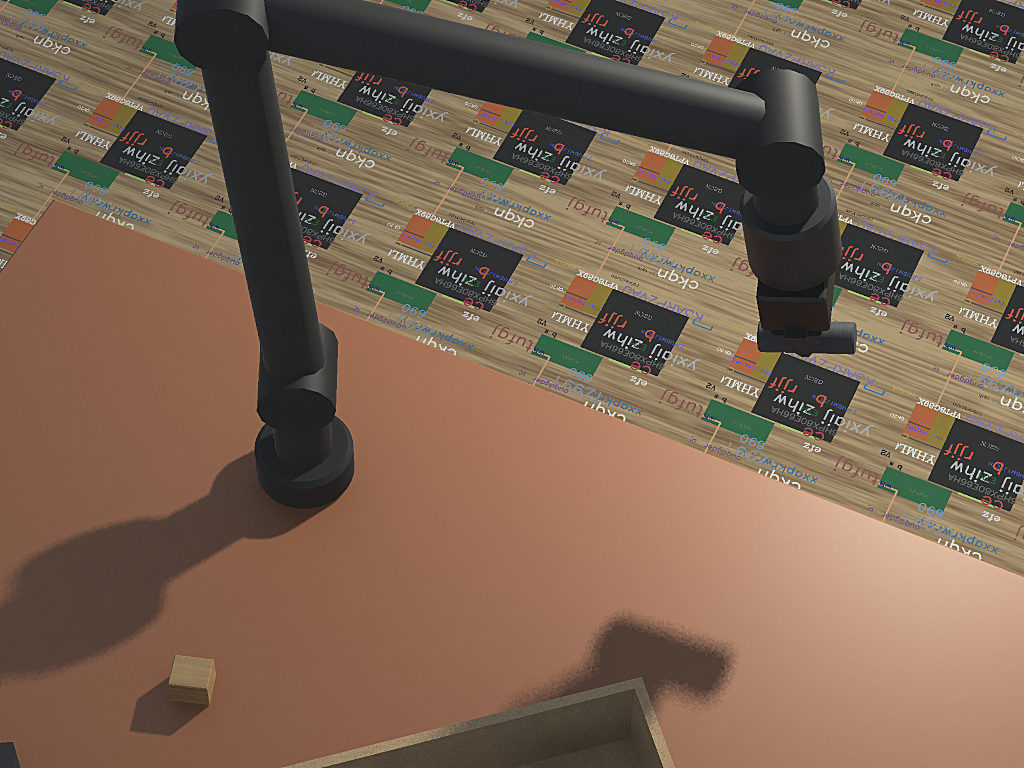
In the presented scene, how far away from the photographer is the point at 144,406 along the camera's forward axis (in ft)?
6.868

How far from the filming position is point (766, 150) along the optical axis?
1.704 m

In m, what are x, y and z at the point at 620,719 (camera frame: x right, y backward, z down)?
(0.077, -1.900, 0.237)

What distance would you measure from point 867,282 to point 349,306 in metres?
0.596

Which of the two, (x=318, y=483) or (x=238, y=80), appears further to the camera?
(x=318, y=483)

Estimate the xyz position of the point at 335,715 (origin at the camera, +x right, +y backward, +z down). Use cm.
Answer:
(-12.7, -193.8, 23.8)

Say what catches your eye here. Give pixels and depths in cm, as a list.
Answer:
- block (192, 679): 192.6 cm

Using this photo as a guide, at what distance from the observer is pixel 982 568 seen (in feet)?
6.621

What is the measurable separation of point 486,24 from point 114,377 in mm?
1324

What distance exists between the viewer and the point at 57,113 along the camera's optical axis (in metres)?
3.231

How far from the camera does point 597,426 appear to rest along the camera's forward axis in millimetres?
2089

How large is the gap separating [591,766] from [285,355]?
0.364 meters

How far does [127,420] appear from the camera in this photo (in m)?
2.085

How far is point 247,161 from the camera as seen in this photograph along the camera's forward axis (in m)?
1.732

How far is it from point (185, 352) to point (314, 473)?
0.179 metres

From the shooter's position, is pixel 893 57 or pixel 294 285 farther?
pixel 893 57

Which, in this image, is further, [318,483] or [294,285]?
[318,483]

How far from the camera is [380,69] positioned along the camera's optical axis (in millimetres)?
1660
